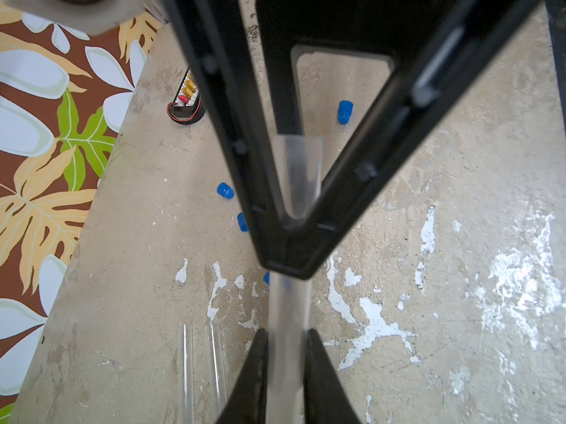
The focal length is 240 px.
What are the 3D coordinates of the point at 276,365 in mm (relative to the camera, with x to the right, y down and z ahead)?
(-2, 51, 84)

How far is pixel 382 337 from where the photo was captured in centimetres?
19.9

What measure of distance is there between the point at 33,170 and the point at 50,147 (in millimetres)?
49

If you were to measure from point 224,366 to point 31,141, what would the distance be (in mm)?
519

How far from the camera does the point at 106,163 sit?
1.794 ft

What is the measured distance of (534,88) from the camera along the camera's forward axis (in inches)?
7.83

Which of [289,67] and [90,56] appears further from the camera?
[90,56]

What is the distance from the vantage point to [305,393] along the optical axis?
3.09 inches

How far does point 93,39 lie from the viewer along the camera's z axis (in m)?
0.518

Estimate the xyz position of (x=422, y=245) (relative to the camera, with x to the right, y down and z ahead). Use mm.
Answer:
(121, 27, 204)

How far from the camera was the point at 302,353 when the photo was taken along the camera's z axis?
8.3cm

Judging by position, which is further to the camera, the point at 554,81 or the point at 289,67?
the point at 554,81

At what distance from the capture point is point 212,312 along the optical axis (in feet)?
0.935

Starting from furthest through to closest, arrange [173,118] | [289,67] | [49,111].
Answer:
[49,111] → [173,118] → [289,67]

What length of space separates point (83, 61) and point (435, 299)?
0.725 metres

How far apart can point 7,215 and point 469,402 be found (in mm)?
668

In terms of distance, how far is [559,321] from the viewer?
0.156 metres
